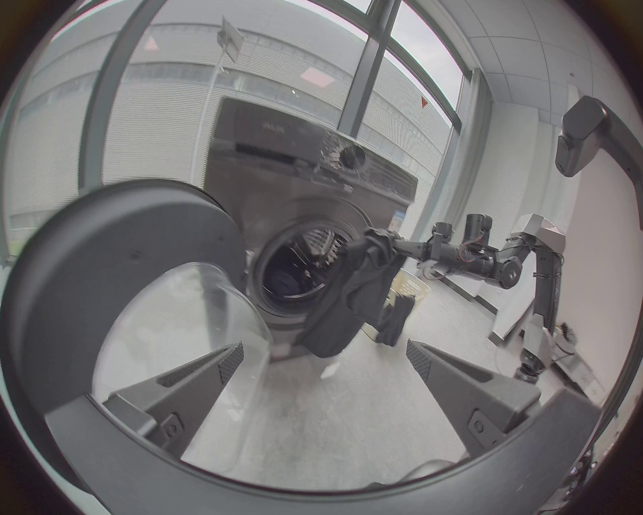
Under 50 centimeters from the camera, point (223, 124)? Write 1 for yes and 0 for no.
1
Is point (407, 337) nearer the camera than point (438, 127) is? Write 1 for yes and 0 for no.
1
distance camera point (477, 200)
Looks like 175.3 centimeters.
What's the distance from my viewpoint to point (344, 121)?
Point (344, 121) sits about 95.1 centimeters away.
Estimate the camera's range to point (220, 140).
I'd say 23.9 centimeters.
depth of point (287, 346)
Close to 62.2 centimeters.
